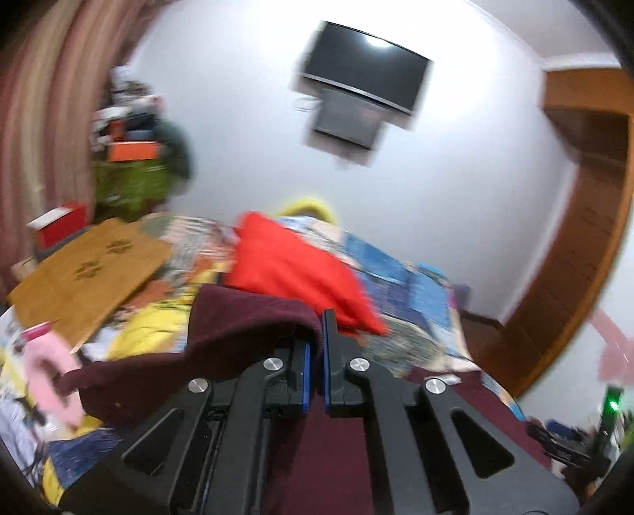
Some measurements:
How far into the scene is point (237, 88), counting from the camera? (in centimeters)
119.2 centimeters
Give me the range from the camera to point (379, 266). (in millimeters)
823 millimeters
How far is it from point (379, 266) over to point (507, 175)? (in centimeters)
142.8 centimeters
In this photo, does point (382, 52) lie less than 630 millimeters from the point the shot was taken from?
No
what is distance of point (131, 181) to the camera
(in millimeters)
1001 millimeters
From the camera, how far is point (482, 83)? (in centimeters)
105.3 centimeters
